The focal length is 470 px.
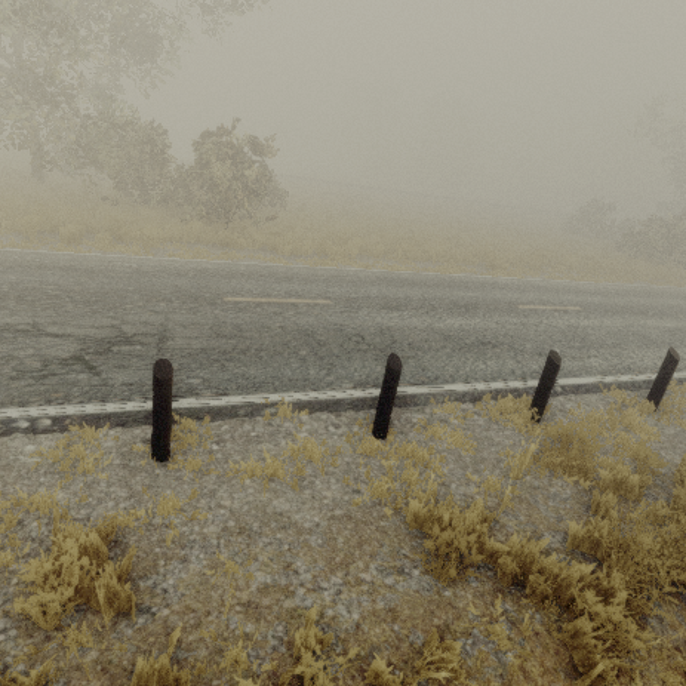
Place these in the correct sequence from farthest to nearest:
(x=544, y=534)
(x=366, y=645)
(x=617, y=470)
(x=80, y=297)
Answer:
(x=80, y=297), (x=617, y=470), (x=544, y=534), (x=366, y=645)

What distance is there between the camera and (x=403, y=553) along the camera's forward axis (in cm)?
416

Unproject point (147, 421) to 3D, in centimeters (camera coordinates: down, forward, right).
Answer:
(88, 520, -220)

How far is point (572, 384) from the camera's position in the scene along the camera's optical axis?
8210 millimetres

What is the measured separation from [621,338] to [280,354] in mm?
8237

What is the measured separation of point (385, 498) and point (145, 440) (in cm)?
260

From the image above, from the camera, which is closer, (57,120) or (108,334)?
(108,334)

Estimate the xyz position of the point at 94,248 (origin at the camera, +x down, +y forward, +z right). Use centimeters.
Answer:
(-249, 1215, -655)

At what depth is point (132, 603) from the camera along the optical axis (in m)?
3.06

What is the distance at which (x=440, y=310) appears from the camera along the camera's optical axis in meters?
10.7

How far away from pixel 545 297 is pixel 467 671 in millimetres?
12202

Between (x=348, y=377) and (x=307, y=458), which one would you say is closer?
(x=307, y=458)

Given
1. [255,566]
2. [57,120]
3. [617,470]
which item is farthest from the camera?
[57,120]

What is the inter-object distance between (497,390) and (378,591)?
4.46 metres

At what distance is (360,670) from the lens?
3.16 meters

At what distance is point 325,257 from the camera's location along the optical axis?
15.8 meters

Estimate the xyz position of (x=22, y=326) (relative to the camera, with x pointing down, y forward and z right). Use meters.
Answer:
(-0.23, 6.45, -4.52)

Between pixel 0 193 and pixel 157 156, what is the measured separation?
5688mm

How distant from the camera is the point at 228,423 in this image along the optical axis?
552 cm

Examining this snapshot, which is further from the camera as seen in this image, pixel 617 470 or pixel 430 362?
pixel 430 362

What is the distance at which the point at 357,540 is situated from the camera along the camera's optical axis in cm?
421

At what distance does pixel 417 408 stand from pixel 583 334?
6103 millimetres
